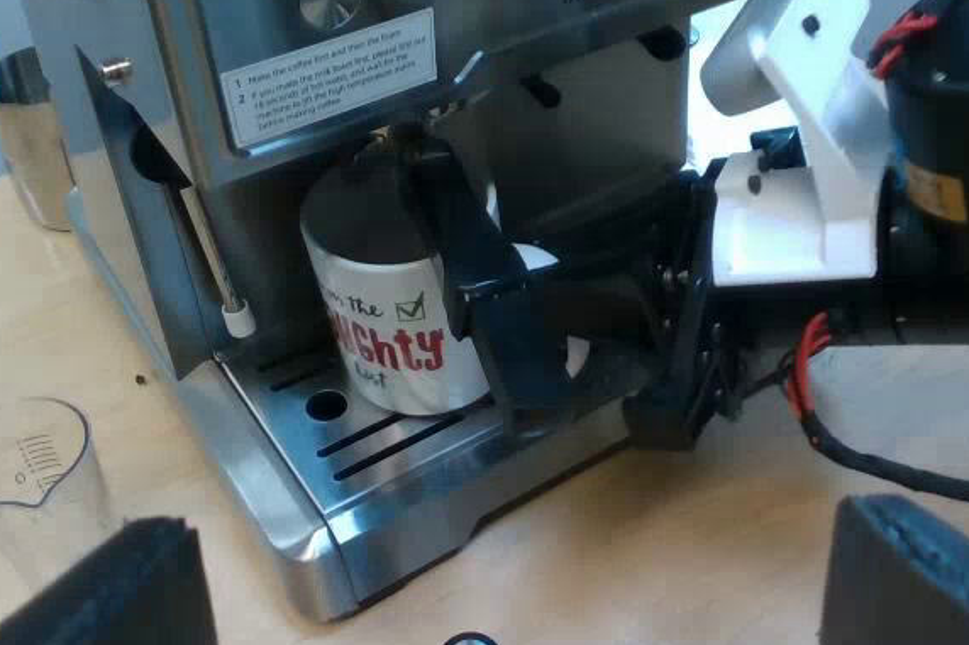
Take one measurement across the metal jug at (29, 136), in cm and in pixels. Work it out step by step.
Real size ≈ 10.4 cm
Opposite edges: (4, 58), (61, 230)
Size in the image = √((61 − 4)² + (230 − 58)²) = 181 px
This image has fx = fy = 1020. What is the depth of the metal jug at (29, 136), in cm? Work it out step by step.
Distance from the camera = focal length × real size / size in the image = 1020 × 10.4 / 181 = 58.6 cm
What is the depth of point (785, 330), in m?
0.356
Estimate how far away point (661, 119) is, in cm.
57.0
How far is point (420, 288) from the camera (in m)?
0.410
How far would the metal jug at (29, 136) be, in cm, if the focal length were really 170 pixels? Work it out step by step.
Distance from the camera = focal length × real size / size in the image = 170 × 10.4 / 181 = 9.8 cm
